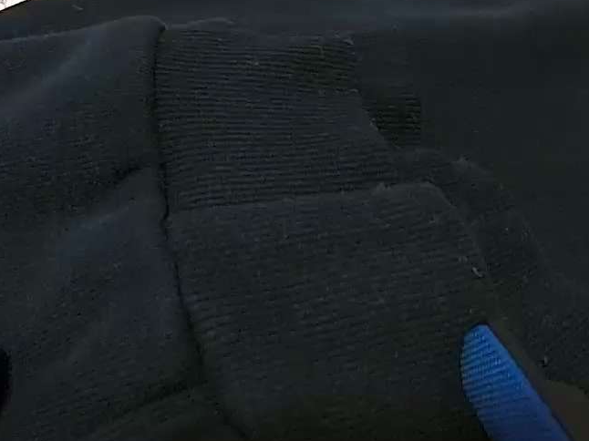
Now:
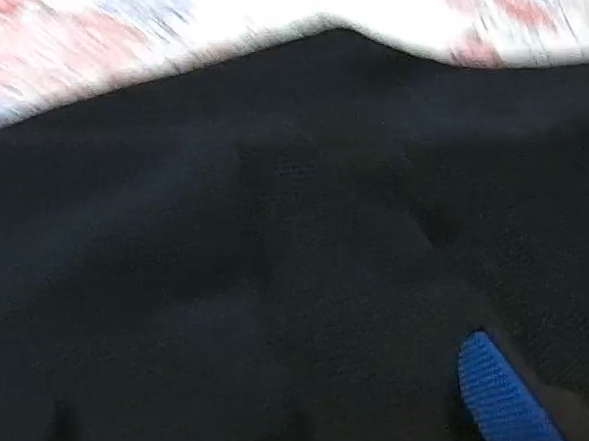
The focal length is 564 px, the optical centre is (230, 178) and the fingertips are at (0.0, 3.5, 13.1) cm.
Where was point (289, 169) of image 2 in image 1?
[208, 63]
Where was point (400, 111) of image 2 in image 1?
[354, 5]
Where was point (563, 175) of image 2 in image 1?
[549, 66]
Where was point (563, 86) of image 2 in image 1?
out of view
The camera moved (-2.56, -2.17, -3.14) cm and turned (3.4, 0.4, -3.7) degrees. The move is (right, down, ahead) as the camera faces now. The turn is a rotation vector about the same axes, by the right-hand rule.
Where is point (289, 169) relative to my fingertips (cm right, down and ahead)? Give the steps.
In image 1: (208, 63)
Lens distortion: small
Corrected for the turn = (208, 63) rotated by (-3.4, -0.4, 3.7) degrees = (211, 96)
Shift in x = 211 − 289 = -78 px
Pixels from centre = 211 − 230 = -19 px
Depth = (focal length × move right − pixels from centre × move ahead) / shift = (564 × (-2.56) − (-19) × (-3.14)) / (-78) = (-1443.84 − 59.66) / (-78) = -1503.5 / (-78) = 19.3 cm
Right of the camera = (x − centre x) × depth / focal length = (289 − 230) × 19.3 / 564 = 2.0 cm
Down from the camera = (y − centre y) × depth / focal length = (169 − 178) × 19.3 / 564 = -0.3 cm
Offset = (right, down, depth) − fingertips = (2.0, -0.3, 19.3) − (0.0, 3.5, 13.1) = (2.0, -3.8, 6.2) cm
Between the fingers? no
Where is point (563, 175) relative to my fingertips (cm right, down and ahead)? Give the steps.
In image 1: (549, 66)
Lens distortion: too large to triangulate
Estimated depth ≈ 20.8 cm
Right of the camera ≈ 14.0 cm
Down from the camera ≈ -0.1 cm
Offset = (right, down, depth) − fingertips = (14.0, -0.1, 20.8) − (0.0, 3.5, 13.1) = (14.0, -3.6, 7.7) cm
Between the fingers? no
